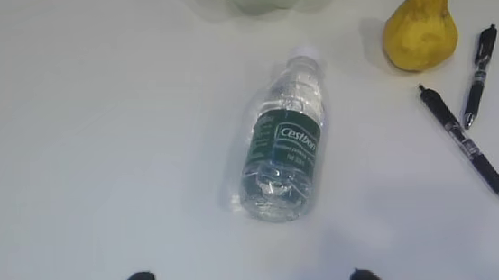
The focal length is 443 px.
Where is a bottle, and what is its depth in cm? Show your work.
Location: (283, 152)
Endpoints: (249, 131), (318, 145)
Size in pixels = √((318 - 249)² + (145 - 131)²) = 70 px
Actual size ≈ 6.2 cm
Depth = focal length · actual size / size in pixels = 443 · 6.2 / 70 = 39.2 cm
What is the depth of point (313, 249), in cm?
38.7
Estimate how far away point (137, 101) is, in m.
0.47
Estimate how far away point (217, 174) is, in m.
0.42
